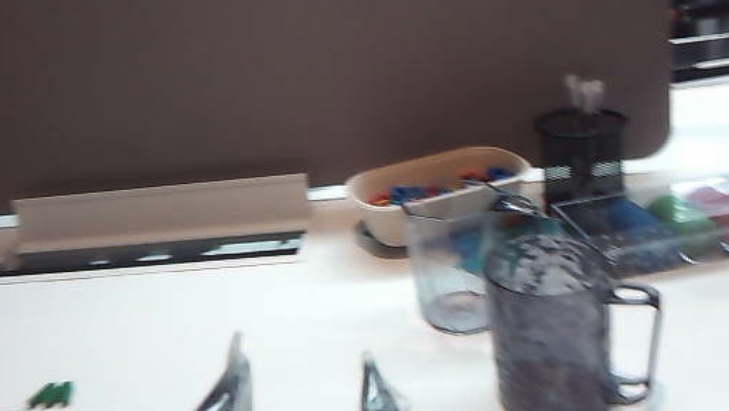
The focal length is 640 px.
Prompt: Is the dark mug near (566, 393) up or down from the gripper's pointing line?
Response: Move down.

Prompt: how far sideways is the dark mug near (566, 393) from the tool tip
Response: Something like 12.8 centimetres to the right.

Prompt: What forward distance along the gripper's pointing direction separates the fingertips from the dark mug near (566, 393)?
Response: Close to 18.6 centimetres.

